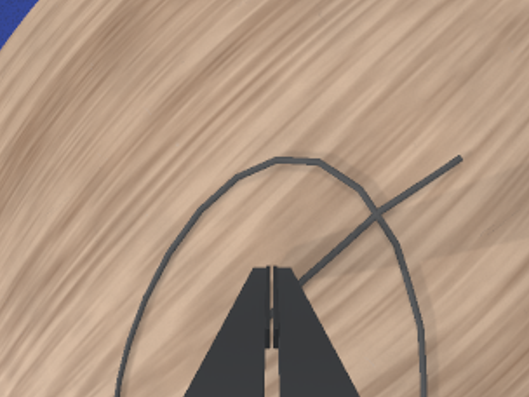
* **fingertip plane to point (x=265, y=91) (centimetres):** 3.6
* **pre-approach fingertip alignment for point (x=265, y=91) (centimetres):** left 0.4 and up 7.2
